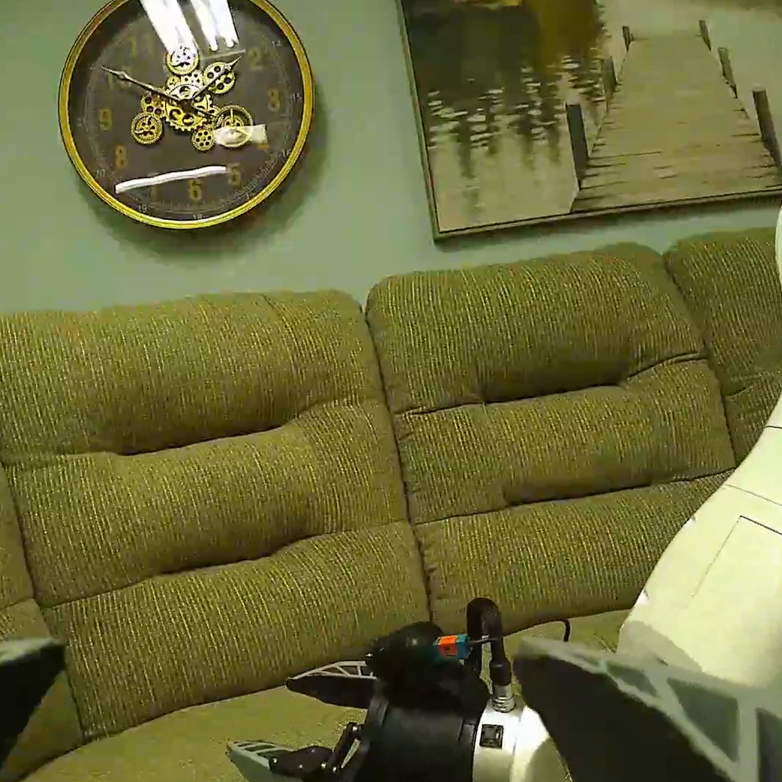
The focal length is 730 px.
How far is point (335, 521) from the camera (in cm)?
121.9
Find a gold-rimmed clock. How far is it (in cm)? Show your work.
Pixel: (183, 80)
Opposite edges: (58, 101), (313, 101)
Size in pixels = 313 − 58 = 255 px
Physical size ≈ 59.4 cm
Distance = focal length × physical size ÷ size in pixels = 730 × 59.4 ÷ 255 = 170.0 cm
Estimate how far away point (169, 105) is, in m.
1.659
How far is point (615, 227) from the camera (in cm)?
166.1
